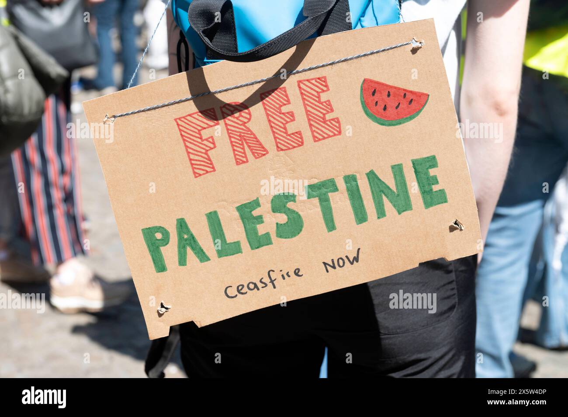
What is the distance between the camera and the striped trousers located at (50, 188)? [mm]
around 2618 mm
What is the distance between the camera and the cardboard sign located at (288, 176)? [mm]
around 1261 mm
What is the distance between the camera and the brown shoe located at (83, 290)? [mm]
around 2645 mm
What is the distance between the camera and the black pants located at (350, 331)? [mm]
around 1362 mm
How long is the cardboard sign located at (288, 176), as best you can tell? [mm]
around 462 mm
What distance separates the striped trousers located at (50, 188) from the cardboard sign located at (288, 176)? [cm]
around 150.0 cm
